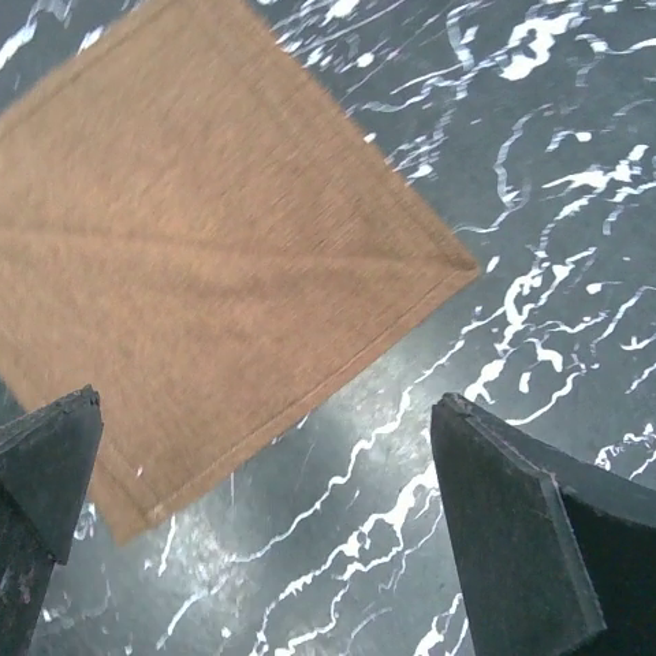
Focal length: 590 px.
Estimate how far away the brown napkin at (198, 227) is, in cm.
33.8
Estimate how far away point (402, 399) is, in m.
0.331
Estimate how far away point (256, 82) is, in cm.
34.9
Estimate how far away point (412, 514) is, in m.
0.325
